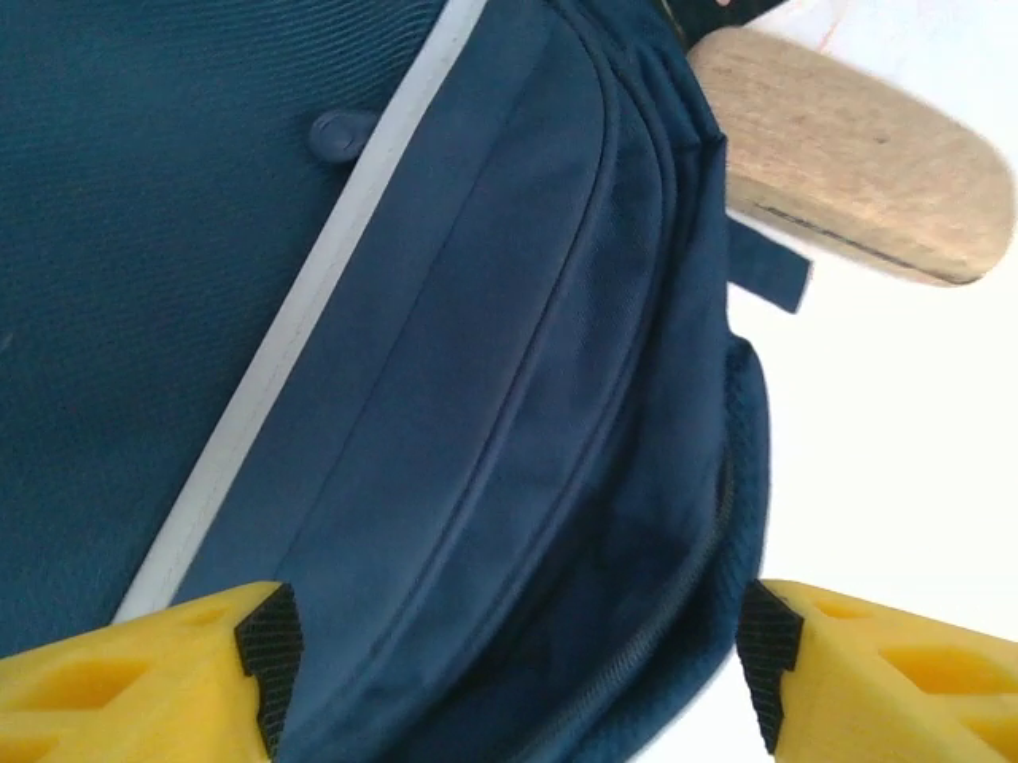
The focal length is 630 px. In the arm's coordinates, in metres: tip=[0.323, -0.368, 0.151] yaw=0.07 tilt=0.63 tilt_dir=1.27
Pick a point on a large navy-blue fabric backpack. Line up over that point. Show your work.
Large navy-blue fabric backpack: at (477, 366)
Going straight down, the gripper lands at: (453, 544)
Gap right in the picture ≈ 0.005 m
Gap up in the picture ≈ 0.045 m
Picture right, in the arm's axes = (cos(yaw), sin(yaw)) = (cos(0.07), sin(0.07)) = (0.998, 0.070)
Picture up, in the arm's axes = (-sin(yaw), cos(yaw)) = (-0.070, 0.998)
Move = gap right · picture right + gap up · picture up = 0.005 · (0.998, 0.070) + 0.045 · (-0.070, 0.998) = (0.002, 0.045) m
New position = tip + move = (0.323, -0.368) + (0.002, 0.045) = (0.325, -0.323) m
Distance to move = √(0.002² + 0.045²) = 0.045 m
Lined up before moving (within 0.02 m)? 0.045 ≥ 0.02, so no
